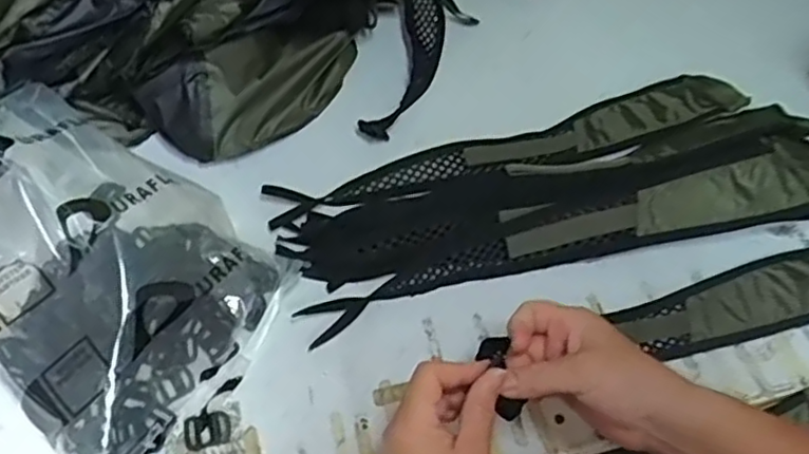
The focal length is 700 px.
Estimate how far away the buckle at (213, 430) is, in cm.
57.7
